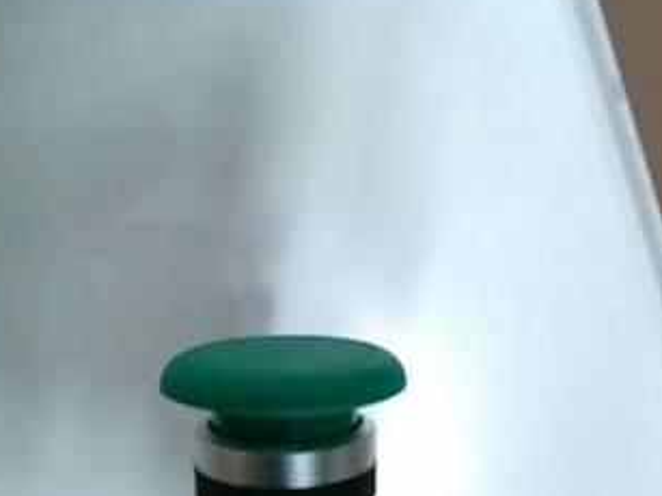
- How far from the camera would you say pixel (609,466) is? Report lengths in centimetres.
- Looks like 23.4 centimetres.
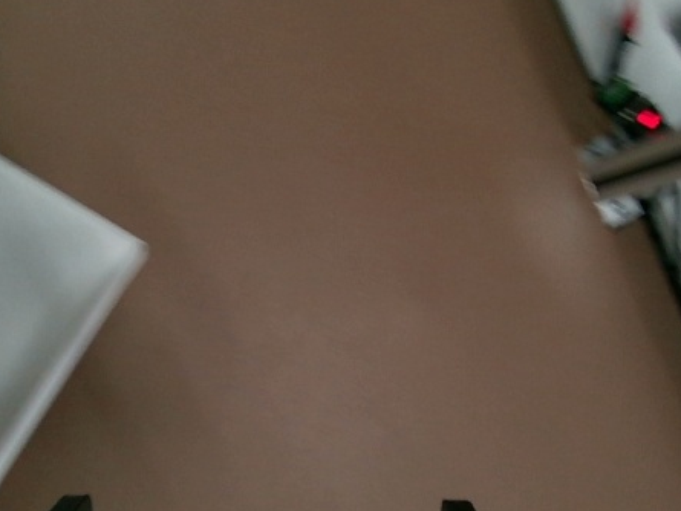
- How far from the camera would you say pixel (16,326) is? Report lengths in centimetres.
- Looks like 34.7 centimetres.
